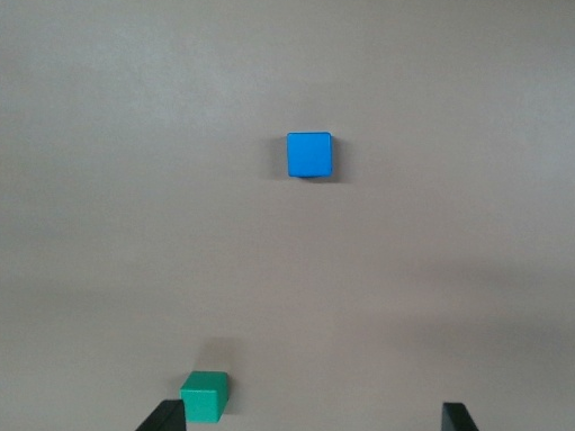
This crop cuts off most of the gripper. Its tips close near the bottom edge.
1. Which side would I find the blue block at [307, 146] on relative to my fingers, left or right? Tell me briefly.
Left, no doubt.
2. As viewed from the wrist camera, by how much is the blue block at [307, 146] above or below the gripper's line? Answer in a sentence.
I'd say 143 mm up.
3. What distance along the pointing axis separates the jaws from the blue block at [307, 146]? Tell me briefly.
About 353 mm, forward only.
